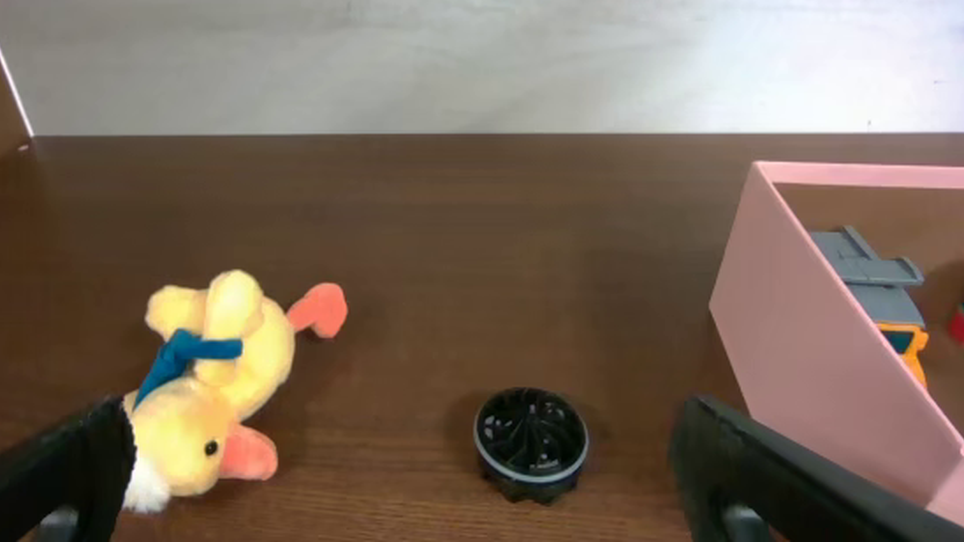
(1) If only the gripper can be moved, which way, left or right, should it go in the camera image to line up with the plush duck?
Solution: left
(2) Is the plush duck in the direction the gripper goes when it moves right in the camera image?
Solution: no
